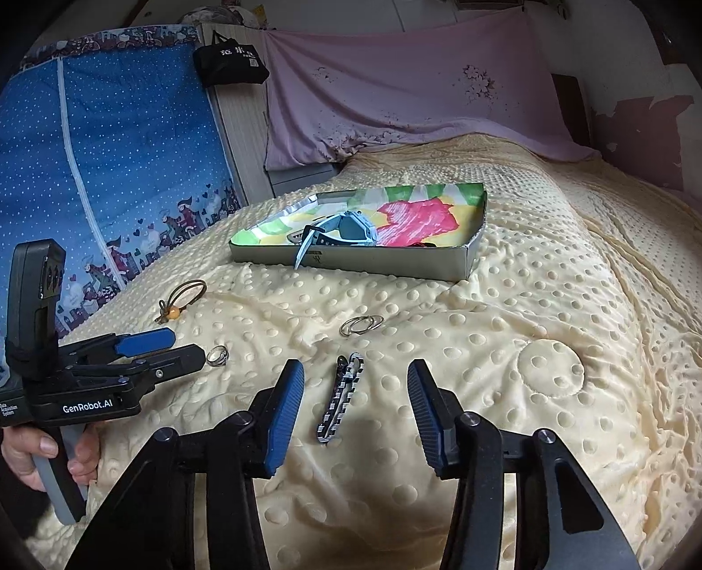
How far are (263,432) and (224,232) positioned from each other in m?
0.593

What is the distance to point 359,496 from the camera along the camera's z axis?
91 millimetres

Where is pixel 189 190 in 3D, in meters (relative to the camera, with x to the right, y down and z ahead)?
(-0.693, -0.415, 0.976)

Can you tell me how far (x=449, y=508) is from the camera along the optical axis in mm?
77

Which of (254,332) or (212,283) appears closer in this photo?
(254,332)

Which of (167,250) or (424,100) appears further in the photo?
(424,100)

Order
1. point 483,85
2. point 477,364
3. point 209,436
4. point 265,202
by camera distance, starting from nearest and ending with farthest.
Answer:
1. point 209,436
2. point 477,364
3. point 265,202
4. point 483,85

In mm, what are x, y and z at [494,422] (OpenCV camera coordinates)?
(71, 67, 109)

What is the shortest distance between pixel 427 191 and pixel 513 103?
127.3 centimetres

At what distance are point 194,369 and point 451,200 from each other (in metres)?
0.420

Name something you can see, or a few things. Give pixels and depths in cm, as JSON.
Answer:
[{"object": "striped hair clip", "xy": [342, 398], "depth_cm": 14.0}]

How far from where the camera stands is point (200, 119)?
97.6cm

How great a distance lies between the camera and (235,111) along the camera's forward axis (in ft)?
3.969

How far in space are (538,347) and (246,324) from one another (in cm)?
23.5

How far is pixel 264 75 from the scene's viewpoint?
1.110 m

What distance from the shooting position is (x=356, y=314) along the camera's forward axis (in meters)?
0.236

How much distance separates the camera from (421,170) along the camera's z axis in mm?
745

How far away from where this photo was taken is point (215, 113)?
1.101 metres
